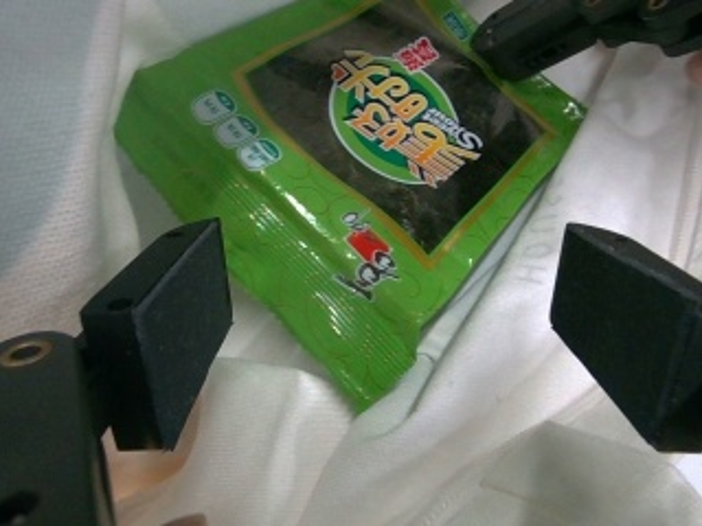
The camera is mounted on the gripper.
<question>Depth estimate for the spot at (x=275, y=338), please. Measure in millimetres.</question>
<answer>168</answer>
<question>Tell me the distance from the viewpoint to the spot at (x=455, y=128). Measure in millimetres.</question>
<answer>177</answer>
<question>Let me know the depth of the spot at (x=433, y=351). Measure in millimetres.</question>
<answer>141</answer>
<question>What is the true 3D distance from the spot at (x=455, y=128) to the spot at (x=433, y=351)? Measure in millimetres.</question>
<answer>86</answer>
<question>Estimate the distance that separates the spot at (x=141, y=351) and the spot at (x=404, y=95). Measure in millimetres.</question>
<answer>139</answer>
